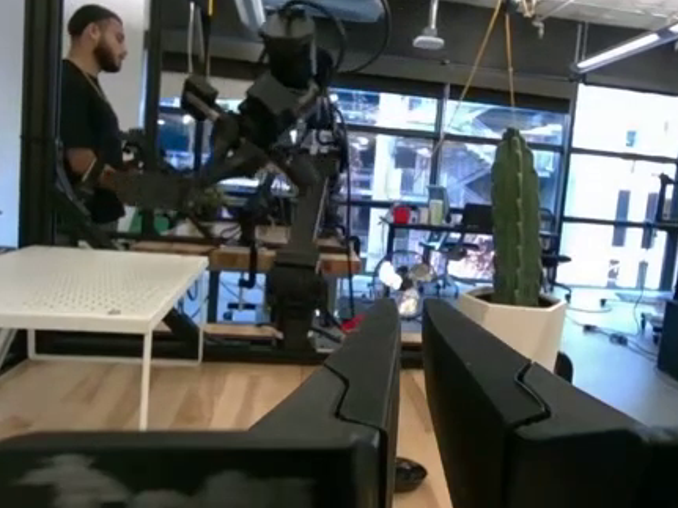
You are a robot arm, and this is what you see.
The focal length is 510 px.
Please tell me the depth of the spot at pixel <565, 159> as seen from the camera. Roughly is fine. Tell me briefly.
About 4.6 meters.
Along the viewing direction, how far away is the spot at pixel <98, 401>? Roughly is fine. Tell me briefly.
0.6 meters, roughly.
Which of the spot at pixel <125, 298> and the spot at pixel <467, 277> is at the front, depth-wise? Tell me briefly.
The spot at pixel <125, 298>, I think.
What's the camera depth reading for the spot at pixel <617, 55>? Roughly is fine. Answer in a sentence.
It's roughly 4.4 meters from the lens.
